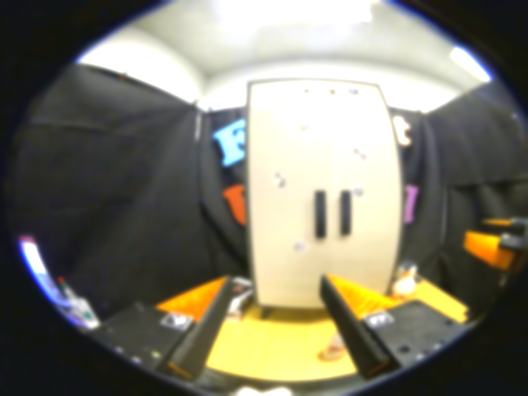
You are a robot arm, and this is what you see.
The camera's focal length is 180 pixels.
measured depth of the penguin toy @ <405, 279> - 50.7 cm
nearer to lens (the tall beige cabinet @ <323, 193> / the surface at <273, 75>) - the tall beige cabinet @ <323, 193>
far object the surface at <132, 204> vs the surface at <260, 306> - the surface at <132, 204>
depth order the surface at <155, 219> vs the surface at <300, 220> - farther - the surface at <155, 219>
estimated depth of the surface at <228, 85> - 140.2 cm
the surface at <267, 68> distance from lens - 130.4 cm
